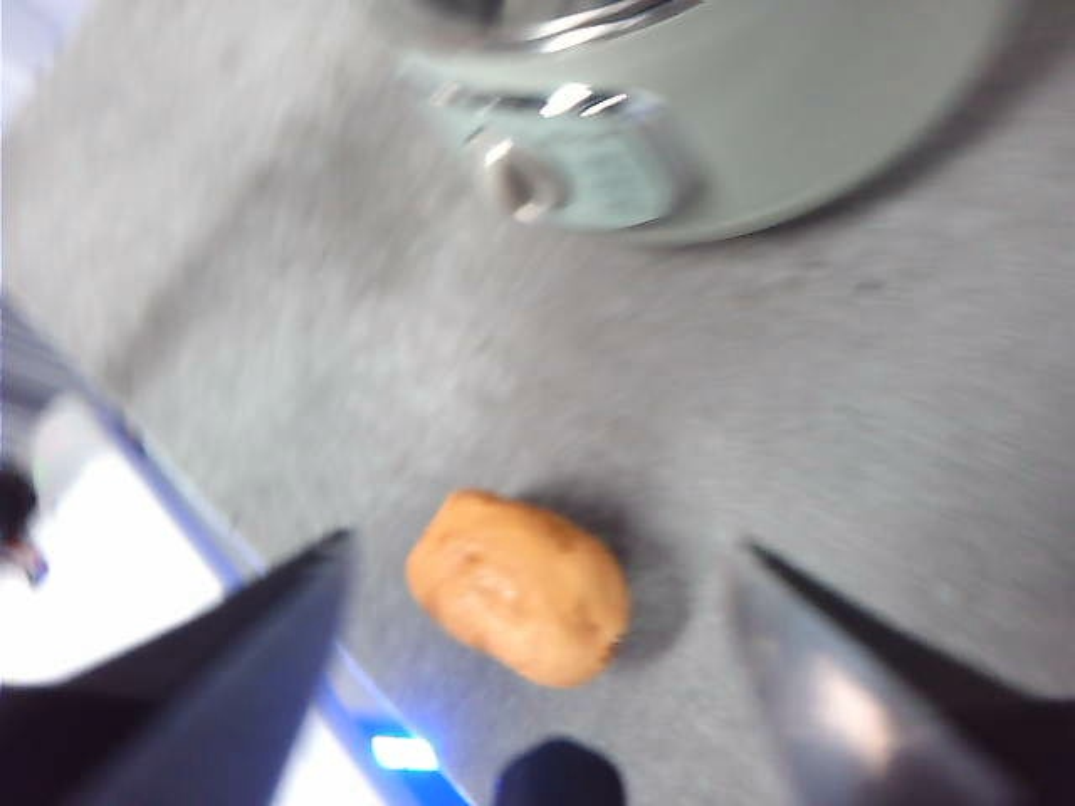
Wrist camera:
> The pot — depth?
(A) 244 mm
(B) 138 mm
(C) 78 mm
(A) 244 mm
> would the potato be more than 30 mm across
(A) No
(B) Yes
(B) Yes
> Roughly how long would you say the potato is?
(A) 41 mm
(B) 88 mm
(B) 88 mm
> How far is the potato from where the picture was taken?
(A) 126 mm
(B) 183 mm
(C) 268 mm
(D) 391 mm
(C) 268 mm
